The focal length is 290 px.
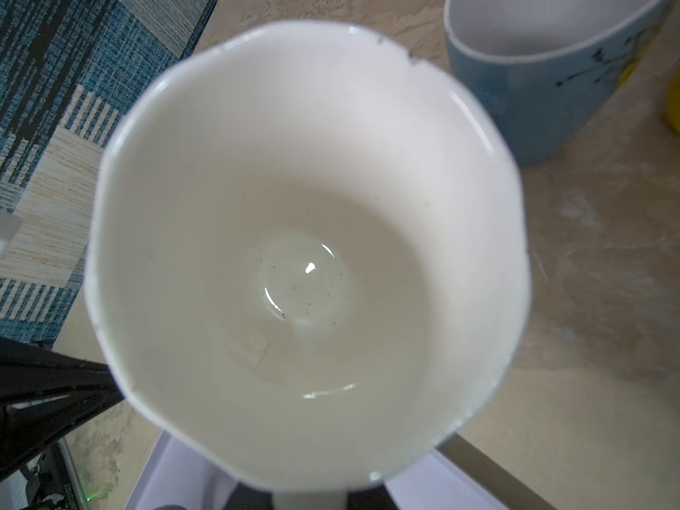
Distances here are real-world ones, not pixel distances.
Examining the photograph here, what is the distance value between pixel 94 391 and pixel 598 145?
34.7 centimetres

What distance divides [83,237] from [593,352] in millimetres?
709

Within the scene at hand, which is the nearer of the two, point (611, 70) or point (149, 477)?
point (611, 70)

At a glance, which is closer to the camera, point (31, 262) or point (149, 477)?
point (149, 477)

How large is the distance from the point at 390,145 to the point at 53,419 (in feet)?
0.742

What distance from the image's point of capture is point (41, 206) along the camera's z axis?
430mm

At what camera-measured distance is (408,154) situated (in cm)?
6.4

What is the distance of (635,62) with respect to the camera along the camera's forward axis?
5.37 inches

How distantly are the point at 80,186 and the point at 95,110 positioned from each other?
0.415ft

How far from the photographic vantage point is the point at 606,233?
190 millimetres

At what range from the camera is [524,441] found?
180 mm

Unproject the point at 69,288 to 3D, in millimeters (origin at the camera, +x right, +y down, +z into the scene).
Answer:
(-526, 61, 504)

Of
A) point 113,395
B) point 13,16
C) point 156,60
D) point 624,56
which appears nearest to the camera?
point 624,56

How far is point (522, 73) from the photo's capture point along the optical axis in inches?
5.18

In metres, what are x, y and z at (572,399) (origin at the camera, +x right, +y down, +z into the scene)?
(0.129, 0.076, 0.177)

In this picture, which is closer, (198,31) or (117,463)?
(117,463)

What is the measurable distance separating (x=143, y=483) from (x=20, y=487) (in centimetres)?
26.4

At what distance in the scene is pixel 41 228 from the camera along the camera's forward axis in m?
0.441

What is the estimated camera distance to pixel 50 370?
14.2 cm

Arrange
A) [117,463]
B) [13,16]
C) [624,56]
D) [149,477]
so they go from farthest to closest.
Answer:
[13,16], [117,463], [149,477], [624,56]

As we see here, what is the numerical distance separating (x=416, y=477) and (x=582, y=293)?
0.147 meters

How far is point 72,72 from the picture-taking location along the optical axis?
1.340 ft

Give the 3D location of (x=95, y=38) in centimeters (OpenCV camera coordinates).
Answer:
(-39.4, -32.5, 41.7)
